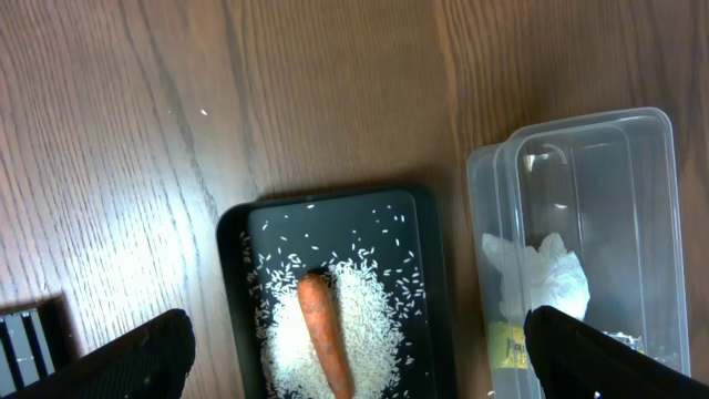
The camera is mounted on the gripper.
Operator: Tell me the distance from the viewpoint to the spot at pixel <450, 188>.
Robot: 0.351 metres.
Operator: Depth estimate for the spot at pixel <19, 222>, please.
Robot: 0.309 metres.
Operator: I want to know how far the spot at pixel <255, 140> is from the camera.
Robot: 0.326 metres.
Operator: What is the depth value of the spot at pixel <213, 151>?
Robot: 0.322 metres.
